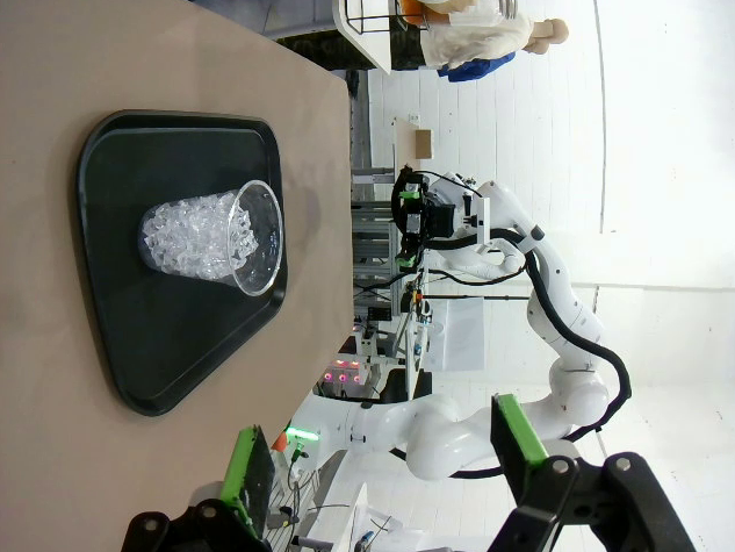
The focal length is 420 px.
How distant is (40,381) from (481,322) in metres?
2.547

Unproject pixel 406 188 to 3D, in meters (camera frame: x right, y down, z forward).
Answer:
(0.058, -0.130, 0.611)

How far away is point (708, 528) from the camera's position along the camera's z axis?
5.197 ft

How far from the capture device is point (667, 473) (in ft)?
7.097

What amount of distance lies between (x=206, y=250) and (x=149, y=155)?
0.380ft

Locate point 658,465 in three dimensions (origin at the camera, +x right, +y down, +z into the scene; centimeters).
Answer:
(209.6, 133.5, 226.9)

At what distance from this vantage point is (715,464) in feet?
6.840

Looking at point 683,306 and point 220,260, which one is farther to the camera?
point 683,306

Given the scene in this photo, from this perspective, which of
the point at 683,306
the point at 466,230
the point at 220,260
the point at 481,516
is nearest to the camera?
the point at 220,260

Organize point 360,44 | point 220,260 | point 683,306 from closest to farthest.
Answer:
point 220,260 → point 360,44 → point 683,306

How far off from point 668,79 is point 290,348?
12.408 ft

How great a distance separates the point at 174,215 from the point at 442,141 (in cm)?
347.3

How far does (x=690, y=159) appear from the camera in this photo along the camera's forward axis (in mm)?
2755

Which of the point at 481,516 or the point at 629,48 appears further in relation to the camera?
the point at 629,48

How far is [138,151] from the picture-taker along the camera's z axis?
0.314 metres

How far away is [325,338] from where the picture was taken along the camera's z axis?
85.3cm

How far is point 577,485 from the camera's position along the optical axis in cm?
9.9

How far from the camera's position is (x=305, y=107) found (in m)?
0.641

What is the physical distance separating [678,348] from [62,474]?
14.288 ft

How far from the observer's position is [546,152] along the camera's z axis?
3.222m

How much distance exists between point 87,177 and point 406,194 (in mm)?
440

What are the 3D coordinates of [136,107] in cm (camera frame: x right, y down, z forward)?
(-20.1, -14.8, 30.6)
